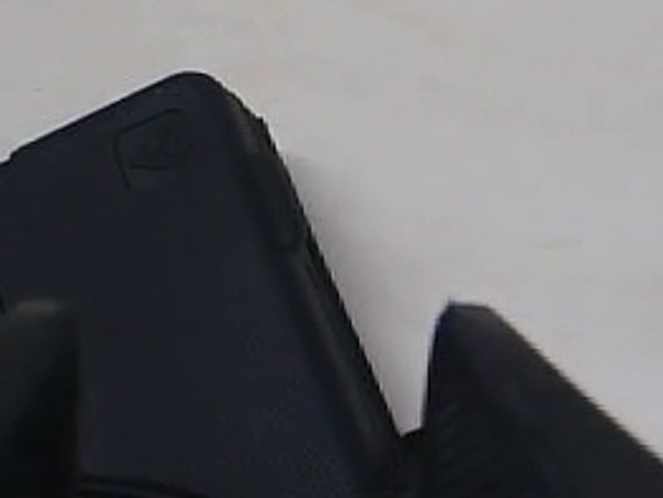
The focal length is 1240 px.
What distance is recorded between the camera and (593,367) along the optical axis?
1.112 ft

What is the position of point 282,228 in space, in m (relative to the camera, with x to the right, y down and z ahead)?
(-0.012, -0.005, 0.310)

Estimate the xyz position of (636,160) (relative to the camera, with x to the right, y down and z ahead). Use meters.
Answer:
(0.084, -0.025, 0.356)

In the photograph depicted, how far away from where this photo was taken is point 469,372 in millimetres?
105

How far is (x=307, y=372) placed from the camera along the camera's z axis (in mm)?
292

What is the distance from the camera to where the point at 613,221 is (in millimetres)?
352

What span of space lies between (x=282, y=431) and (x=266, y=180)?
0.07m

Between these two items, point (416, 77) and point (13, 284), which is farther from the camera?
point (416, 77)

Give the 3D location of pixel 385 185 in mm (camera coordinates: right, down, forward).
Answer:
(16, -19, 370)

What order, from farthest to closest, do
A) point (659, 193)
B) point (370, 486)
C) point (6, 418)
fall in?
point (659, 193), point (370, 486), point (6, 418)

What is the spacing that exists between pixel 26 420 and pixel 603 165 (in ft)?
0.93

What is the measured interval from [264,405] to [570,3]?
6.55 inches

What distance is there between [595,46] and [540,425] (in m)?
0.29

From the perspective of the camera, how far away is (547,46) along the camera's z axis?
37.5cm

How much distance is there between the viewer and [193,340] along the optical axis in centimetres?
29.6

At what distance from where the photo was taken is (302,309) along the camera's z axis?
0.30 meters

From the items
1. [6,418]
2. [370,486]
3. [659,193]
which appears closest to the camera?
[6,418]

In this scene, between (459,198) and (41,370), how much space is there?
27.2 centimetres

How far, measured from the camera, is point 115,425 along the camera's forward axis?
0.29 metres

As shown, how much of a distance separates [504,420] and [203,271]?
0.21 meters

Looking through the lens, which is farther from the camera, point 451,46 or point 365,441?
point 451,46

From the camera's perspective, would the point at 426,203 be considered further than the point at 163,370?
Yes

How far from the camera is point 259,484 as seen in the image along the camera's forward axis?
0.28 m
